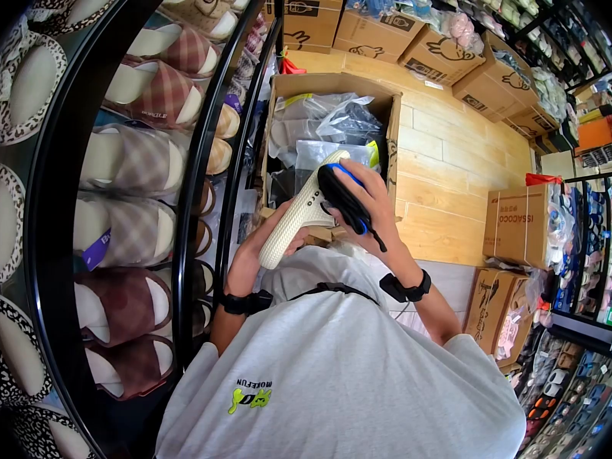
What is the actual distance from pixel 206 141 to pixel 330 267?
357mm

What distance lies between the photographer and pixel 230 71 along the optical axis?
0.340 m

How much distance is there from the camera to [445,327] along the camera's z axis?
375mm

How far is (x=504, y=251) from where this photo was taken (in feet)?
4.593

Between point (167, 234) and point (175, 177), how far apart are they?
0.090 metres

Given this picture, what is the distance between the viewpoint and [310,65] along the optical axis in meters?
1.530

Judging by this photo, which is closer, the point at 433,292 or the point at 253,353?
the point at 253,353

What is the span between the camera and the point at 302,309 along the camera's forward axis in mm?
360

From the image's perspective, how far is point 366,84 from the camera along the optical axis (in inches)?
28.15

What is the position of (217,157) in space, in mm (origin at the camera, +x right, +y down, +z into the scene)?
(-215, -174, 523)

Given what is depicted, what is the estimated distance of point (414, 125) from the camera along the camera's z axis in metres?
1.616

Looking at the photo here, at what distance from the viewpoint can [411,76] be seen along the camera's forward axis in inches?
63.74

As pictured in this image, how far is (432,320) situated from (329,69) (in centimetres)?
187.3

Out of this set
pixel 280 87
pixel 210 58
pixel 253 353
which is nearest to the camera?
pixel 253 353

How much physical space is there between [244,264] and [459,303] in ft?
6.278

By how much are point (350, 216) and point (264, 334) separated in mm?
206

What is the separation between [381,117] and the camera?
0.812 meters

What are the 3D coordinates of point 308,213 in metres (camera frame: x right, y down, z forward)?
(0.004, -0.025, 0.357)

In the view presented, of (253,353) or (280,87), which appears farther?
(280,87)

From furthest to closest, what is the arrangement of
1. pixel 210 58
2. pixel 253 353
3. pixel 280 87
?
pixel 280 87 → pixel 210 58 → pixel 253 353

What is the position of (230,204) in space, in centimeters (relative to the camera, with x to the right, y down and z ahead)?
(-19.8, -6.7, 59.1)

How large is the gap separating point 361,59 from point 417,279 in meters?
1.879
